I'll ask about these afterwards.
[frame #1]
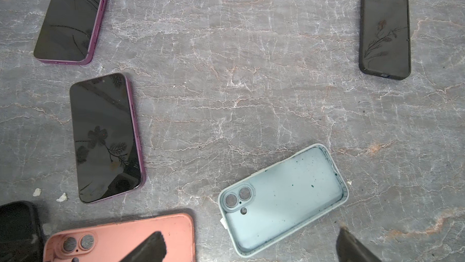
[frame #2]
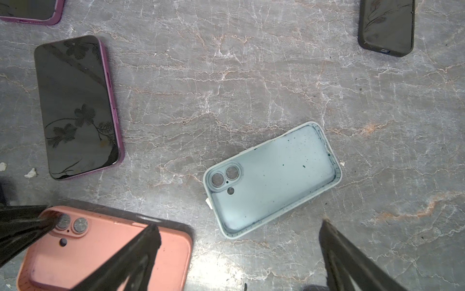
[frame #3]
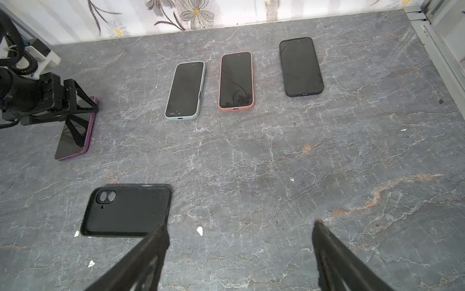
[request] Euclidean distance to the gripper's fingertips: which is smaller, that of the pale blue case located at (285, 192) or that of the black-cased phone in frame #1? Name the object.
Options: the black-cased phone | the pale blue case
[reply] the pale blue case
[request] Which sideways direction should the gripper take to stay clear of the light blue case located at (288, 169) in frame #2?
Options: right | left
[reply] left
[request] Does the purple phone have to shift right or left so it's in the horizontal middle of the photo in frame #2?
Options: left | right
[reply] right
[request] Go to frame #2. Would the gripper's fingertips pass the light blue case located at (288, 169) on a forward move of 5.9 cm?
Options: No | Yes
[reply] No
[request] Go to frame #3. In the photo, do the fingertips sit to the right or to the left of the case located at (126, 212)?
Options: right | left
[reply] right
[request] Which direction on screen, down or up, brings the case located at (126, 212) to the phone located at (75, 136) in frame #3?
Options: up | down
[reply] up
